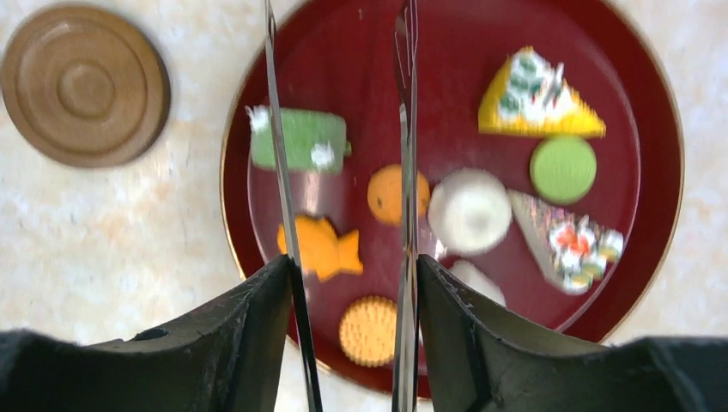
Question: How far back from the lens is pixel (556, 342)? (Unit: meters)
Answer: roughly 0.065 meters

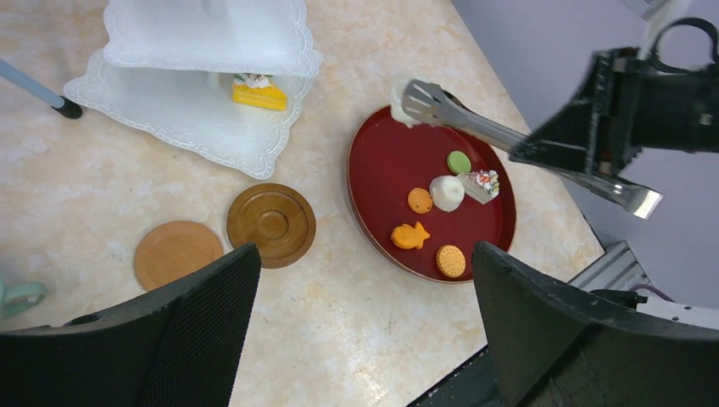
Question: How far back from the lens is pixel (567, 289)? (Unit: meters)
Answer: roughly 0.094 meters

